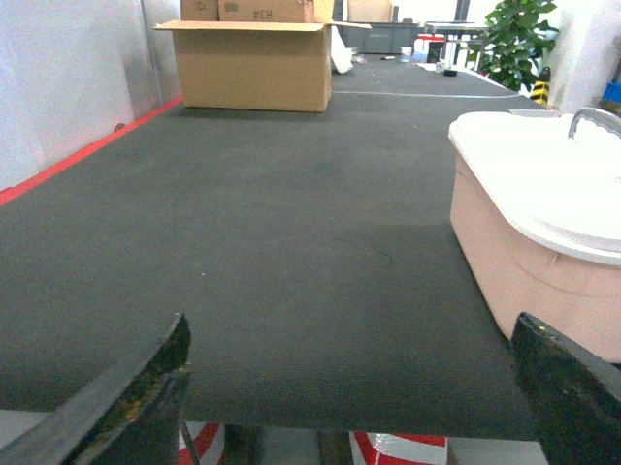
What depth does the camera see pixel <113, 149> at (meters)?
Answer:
0.89m
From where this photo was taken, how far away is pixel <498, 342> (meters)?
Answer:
0.39m
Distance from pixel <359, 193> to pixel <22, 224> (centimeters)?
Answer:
54cm
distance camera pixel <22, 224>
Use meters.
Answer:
0.59m
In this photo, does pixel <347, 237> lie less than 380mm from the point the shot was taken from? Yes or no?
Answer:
no
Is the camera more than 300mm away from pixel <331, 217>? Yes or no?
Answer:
yes
